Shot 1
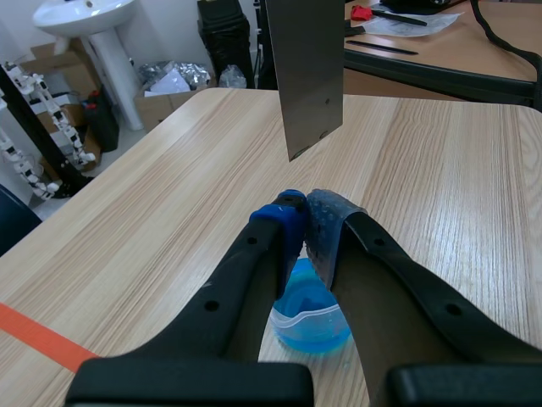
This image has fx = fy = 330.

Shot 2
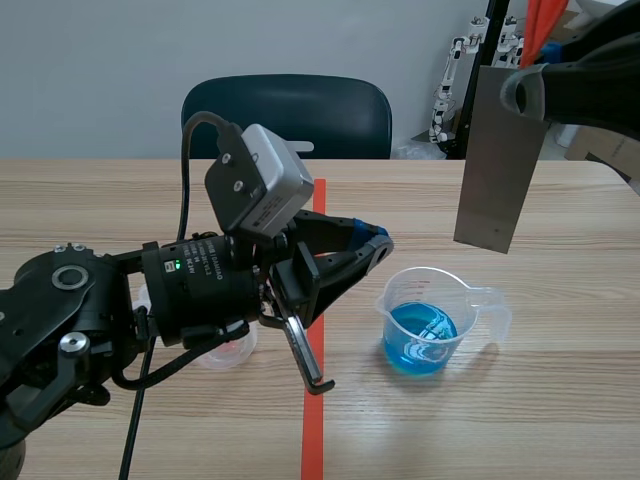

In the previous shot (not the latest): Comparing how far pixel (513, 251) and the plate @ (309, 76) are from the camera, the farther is pixel (513, 251).
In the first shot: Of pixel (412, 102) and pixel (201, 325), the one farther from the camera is pixel (412, 102).
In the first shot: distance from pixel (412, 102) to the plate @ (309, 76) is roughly 45.4 centimeters
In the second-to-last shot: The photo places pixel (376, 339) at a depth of 8.5 centimeters.
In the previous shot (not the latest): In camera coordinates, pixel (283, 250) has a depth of 10.7 centimeters.
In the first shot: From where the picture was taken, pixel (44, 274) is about 38.2 centimeters away.
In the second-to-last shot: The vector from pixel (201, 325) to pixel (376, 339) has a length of 4.7 centimeters.
